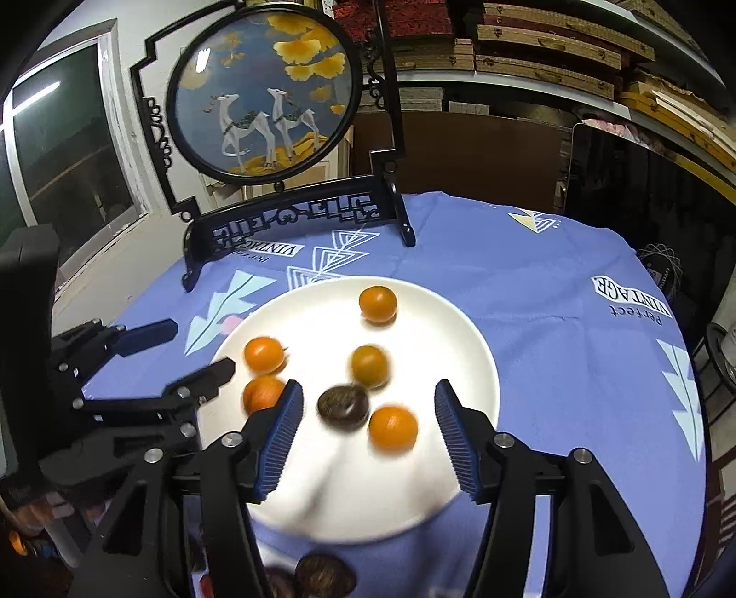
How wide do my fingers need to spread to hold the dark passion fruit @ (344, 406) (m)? about 0.040 m
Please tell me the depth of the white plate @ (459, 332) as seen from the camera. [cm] about 24.8 cm
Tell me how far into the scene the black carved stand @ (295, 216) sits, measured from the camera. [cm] about 43.8 cm
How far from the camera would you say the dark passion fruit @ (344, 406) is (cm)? about 20.5 cm
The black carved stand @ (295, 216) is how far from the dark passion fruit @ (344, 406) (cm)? about 34.3 cm
